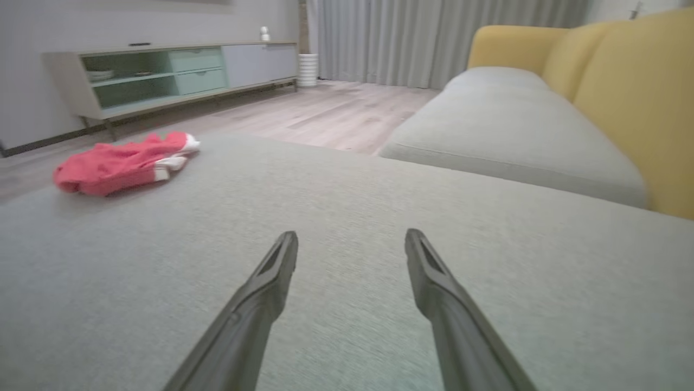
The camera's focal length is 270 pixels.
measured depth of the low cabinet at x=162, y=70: 187 centimetres
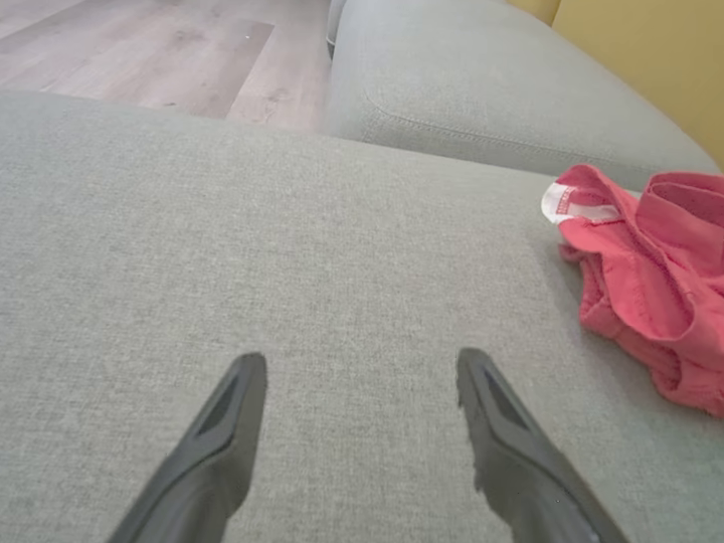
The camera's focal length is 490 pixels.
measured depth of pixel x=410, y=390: 20 centimetres
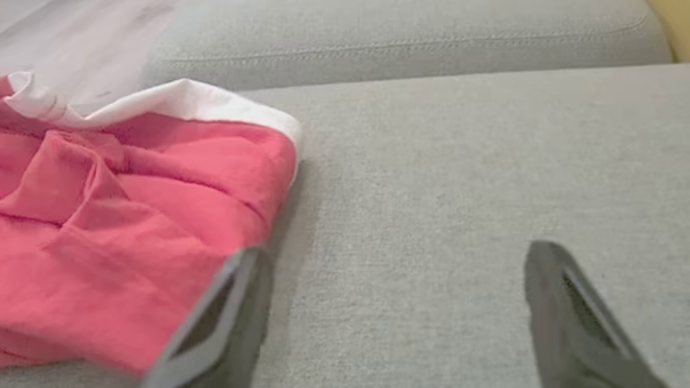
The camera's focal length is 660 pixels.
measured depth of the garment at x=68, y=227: 22 centimetres
